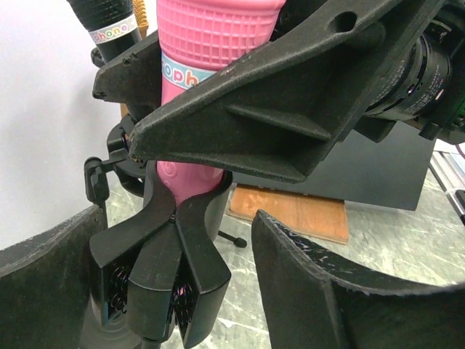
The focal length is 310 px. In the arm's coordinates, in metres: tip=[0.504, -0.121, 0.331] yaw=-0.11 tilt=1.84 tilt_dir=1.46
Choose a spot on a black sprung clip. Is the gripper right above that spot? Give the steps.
Black sprung clip: at (163, 270)
Spot straight below the gripper: (177, 213)
Error right in the picture ≈ -0.004 m
Error up in the picture ≈ -0.040 m
Picture right, in the arm's axes = (cos(yaw), sin(yaw)) = (cos(-0.11), sin(-0.11)) = (0.994, -0.110)
Picture up, in the arm's axes = (-sin(yaw), cos(yaw)) = (0.110, 0.994)
Move = error right · picture right + error up · picture up = -0.004 · (0.994, -0.110) + (-0.040) · (0.110, 0.994) = (-0.008, -0.039) m
Target = tip + move = (0.504, -0.121) + (-0.008, -0.039) = (0.496, -0.160) m
Length of the move = √((-0.008)² + (-0.039)²) = 0.040 m
Lined up (within 0.02 m)? 0.040 ≥ 0.02, so no
